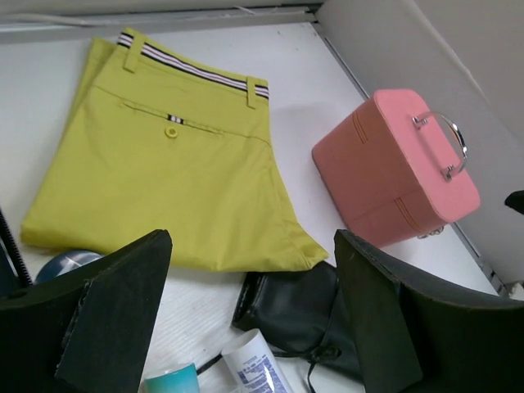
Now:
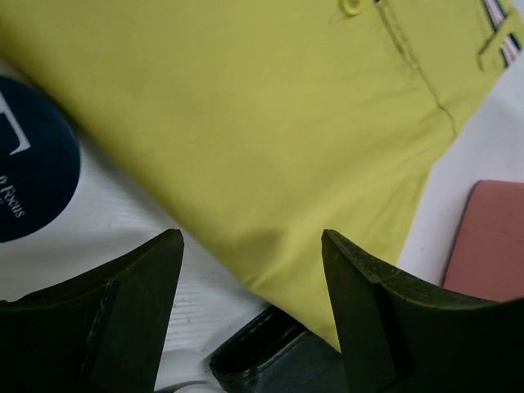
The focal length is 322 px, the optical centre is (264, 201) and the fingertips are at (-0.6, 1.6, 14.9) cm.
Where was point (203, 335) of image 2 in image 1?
[221, 315]
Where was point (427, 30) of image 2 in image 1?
[214, 115]
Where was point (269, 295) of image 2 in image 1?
[230, 266]
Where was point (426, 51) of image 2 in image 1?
[221, 123]
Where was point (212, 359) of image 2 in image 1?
[232, 321]
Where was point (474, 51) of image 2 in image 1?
[244, 105]
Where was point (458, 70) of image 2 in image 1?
[243, 117]
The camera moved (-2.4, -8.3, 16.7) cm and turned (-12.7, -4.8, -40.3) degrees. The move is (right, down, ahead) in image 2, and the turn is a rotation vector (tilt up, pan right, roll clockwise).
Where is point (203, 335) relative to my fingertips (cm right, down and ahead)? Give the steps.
Same point in image 1: (221, 315)
Lens distortion: small
Without the rotation = (221, 315) rotated by (12.7, 4.8, 40.3) degrees = (211, 202)
Parallax in y = 202 - 335 = -133 px
Pixels from centre = 202 - 201 = 1 px
Depth = (focal length × move down - pixels from centre × move ahead) / parallax = (322 × (-8.3) - 1 × 16.7) / (-133) = (-2672.6 - 16.7) / (-133) = -2689.3 / (-133) = 20.2 cm
Right of the camera = (x - centre x) × depth / focal length = (203 - 264) × 20.2 / 322 = -3.8 cm
Down from the camera = (y - centre y) × depth / focal length = (335 - 201) × 20.2 / 322 = 8.4 cm
Offset = (right, down, depth) - fingertips = (-3.8, 8.4, 20.2) - (-0.6, 1.6, 14.9) = (-3.2, 6.8, 5.3) cm
Between the fingers? no
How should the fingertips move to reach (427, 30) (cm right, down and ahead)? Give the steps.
Same point in image 1: (214, 115)
Lens distortion: small
Without the rotation = (214, 115) rotated by (12.7, 4.8, 40.3) degrees = (335, 34)
Parallax in x = 335 - 427 = -92 px
Pixels from centre = 335 - 264 = 71 px
Depth = (focal length × move right - pixels from centre × move ahead) / parallax = (322 × (-2.4) - 71 × 16.7) / (-92) = (-772.8 - 1185.7) / (-92) = -1958.5 / (-92) = 21.3 cm
Right of the camera ≈ 11.0 cm
Down from the camera ≈ -11.5 cm
Offset = (right, down, depth) - fingertips = (11.0, -11.5, 21.3) - (-0.6, 1.6, 14.9) = (11.6, -13.1, 6.4) cm
Between the fingers? no
